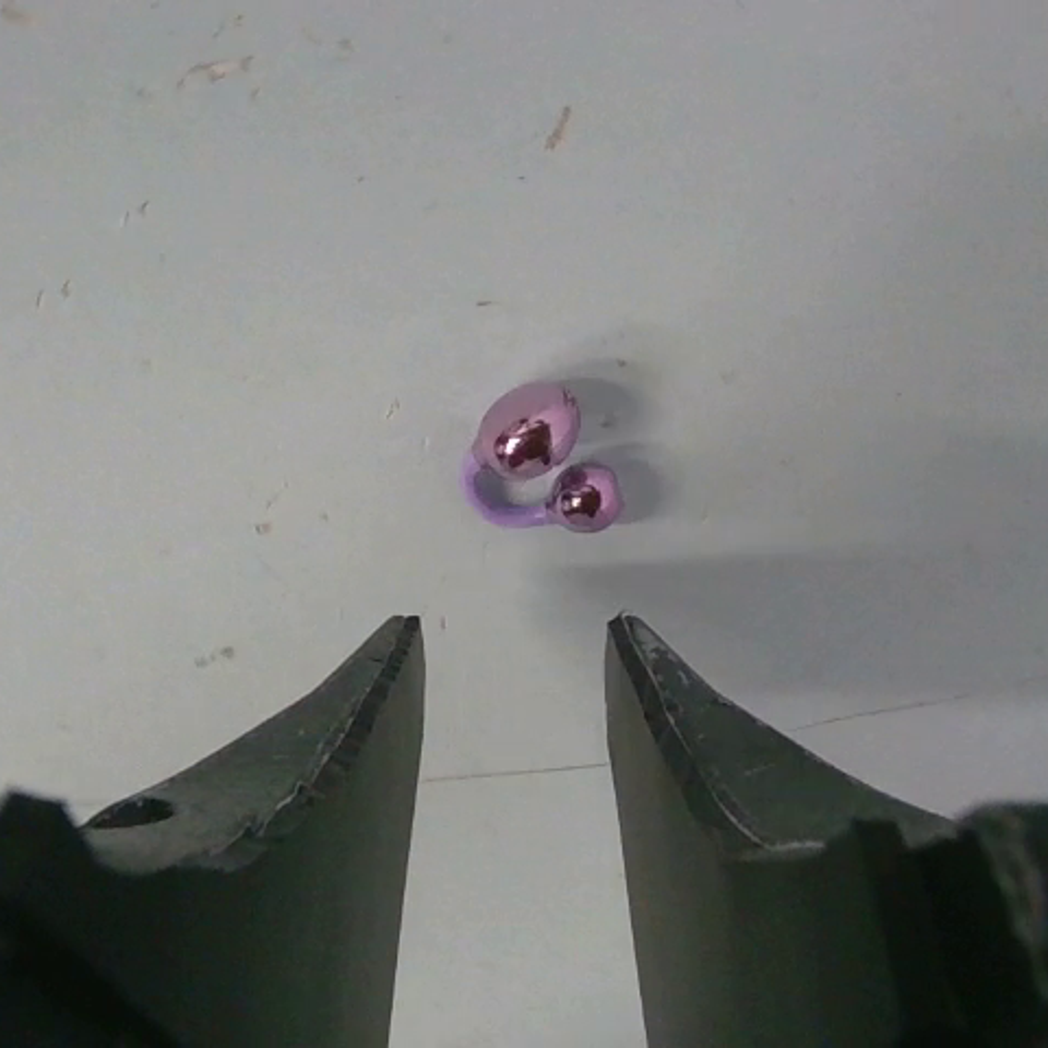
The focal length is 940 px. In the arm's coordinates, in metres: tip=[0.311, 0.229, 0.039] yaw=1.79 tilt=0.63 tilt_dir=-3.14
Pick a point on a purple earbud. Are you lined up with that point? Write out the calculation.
Purple earbud: at (525, 442)
Spot straight below the gripper: (491, 581)
Error right in the image ~ 0.004 m
Error up in the image ~ 0.029 m
Image right, in the arm's axes = (cos(yaw), sin(yaw)) = (cos(1.79), sin(1.79)) = (-0.217, 0.976)
Image up, in the arm's axes = (-sin(yaw), cos(yaw)) = (-0.976, -0.217)
Move = error right * image right + error up * image up = 0.004 * (-0.217, 0.976) + 0.029 * (-0.976, -0.217) = (-0.029, -0.002) m
New position = tip + move = (0.311, 0.229) + (-0.029, -0.002) = (0.282, 0.227) m
Length of the move = sqrt((-0.029)**2 + (-0.002)**2) = 0.029 m
Lined up (within 0.02 m)? 0.029 >= 0.02, so no
